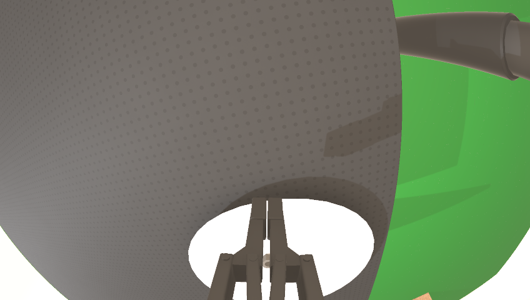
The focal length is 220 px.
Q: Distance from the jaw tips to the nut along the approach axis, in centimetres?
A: 3.6 cm
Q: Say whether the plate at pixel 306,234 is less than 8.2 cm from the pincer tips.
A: no
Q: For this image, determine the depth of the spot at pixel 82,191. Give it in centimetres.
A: 22.6 cm
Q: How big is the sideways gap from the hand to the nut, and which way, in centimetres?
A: left 0.1 cm
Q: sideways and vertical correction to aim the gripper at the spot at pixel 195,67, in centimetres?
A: left 6.0 cm; up 10.0 cm
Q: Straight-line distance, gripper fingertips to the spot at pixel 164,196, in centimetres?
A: 13.0 cm
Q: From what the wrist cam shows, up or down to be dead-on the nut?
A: down
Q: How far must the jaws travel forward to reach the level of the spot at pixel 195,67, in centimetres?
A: 5.2 cm
